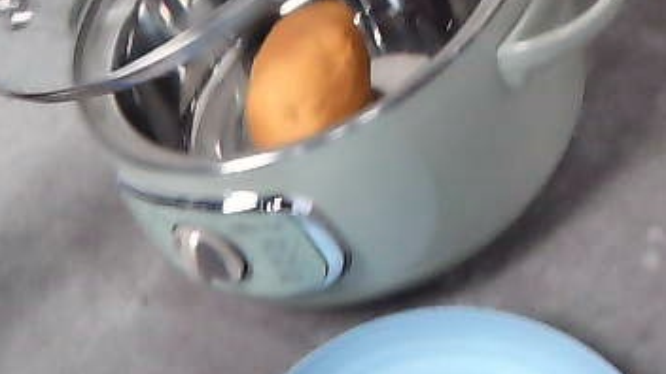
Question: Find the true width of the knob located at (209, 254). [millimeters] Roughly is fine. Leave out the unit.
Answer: 37

